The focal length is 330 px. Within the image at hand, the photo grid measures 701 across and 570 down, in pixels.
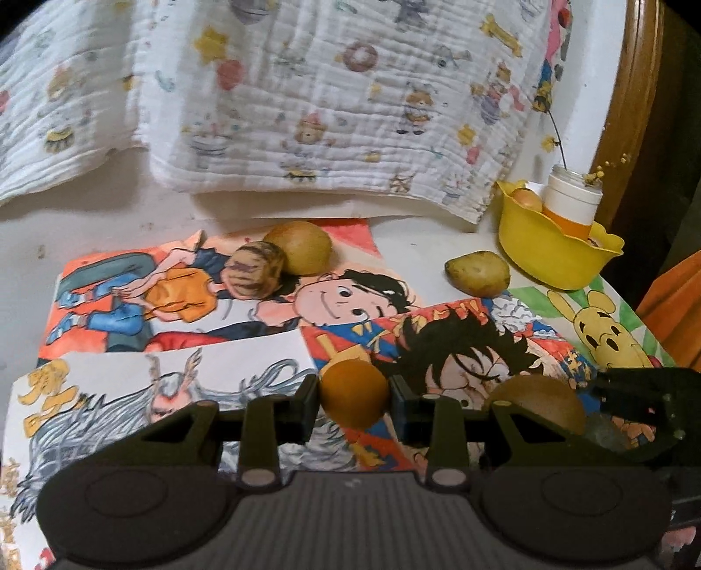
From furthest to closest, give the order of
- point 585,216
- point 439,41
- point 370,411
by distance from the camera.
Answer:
point 585,216 > point 439,41 > point 370,411

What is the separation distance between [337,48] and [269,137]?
4.33 inches

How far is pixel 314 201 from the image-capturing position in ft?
1.116

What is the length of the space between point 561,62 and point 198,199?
0.569 m

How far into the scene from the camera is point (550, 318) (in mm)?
348

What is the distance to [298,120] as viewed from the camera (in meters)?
0.265

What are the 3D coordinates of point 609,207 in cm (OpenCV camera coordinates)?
(43.7, -16.5, 40.8)

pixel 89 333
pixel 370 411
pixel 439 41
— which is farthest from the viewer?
pixel 439 41

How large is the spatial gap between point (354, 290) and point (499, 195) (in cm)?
31.0

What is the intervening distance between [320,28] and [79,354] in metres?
0.343

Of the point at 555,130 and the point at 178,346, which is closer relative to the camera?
the point at 178,346

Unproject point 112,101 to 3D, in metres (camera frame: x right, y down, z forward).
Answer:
(-0.210, -0.176, 0.181)

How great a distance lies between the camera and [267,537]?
4.1cm

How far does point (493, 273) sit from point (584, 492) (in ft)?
1.006

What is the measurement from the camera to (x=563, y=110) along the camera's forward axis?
40.0 cm

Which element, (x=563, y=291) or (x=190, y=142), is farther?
(x=563, y=291)

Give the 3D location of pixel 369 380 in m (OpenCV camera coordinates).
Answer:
(0.007, 0.034, 0.142)

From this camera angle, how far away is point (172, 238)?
0.315 m

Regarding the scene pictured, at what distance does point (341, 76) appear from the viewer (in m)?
0.254

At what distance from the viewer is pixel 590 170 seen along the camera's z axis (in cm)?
42.3

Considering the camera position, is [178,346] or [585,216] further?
[585,216]

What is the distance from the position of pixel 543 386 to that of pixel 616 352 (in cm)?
29.4

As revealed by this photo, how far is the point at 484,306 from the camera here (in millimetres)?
341
